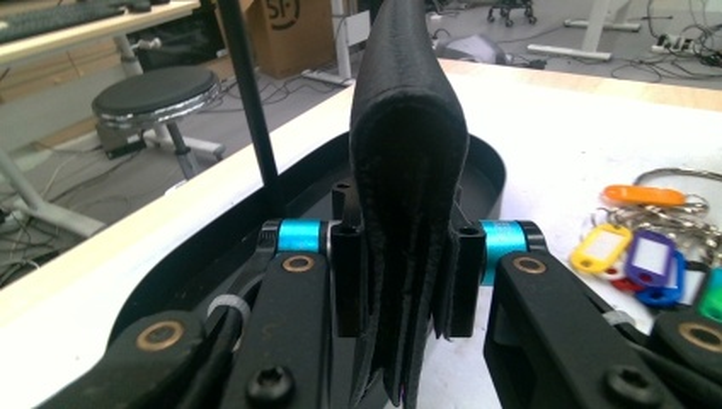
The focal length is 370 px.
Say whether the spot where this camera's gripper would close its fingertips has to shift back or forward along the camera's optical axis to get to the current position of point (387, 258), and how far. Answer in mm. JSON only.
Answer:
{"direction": "back", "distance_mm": 36}

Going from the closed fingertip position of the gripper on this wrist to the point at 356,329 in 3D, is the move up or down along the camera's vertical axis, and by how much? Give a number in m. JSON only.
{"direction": "down", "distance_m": 0.021}

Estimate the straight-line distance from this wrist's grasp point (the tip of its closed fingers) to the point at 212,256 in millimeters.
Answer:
176

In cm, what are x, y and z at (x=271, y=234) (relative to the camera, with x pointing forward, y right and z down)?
(9.2, -2.2, 0.7)

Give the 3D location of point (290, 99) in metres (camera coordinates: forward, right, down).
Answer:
(2.174, -0.417, -0.617)

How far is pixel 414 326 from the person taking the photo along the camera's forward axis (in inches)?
3.27

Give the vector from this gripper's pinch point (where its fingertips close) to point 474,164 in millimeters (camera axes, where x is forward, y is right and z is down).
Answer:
(196, 85, -41)

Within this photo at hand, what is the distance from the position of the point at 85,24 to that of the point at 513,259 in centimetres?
157.3

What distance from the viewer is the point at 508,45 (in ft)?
8.56

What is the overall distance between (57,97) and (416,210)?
1793 millimetres

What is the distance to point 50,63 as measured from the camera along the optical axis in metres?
1.58

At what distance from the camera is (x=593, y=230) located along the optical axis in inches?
9.61

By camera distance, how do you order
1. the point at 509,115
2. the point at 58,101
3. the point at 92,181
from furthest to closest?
the point at 92,181 > the point at 58,101 > the point at 509,115

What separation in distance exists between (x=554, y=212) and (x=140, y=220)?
1.146ft

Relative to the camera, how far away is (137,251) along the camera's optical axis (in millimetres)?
288

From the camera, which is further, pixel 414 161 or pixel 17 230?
pixel 17 230

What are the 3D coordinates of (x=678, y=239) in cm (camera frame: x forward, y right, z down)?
(23.2, 20.1, 2.2)

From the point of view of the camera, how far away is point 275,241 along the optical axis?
9.0 centimetres

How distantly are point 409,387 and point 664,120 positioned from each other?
0.42m

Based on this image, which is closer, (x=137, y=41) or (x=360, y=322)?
(x=360, y=322)

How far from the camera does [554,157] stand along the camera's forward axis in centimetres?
32.9

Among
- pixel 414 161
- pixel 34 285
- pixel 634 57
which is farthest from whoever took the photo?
pixel 634 57

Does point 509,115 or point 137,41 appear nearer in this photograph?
point 509,115

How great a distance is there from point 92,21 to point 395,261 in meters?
1.59

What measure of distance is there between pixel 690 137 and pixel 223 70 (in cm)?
268.1

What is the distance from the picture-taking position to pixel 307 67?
249.4cm

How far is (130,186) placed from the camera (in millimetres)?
1603
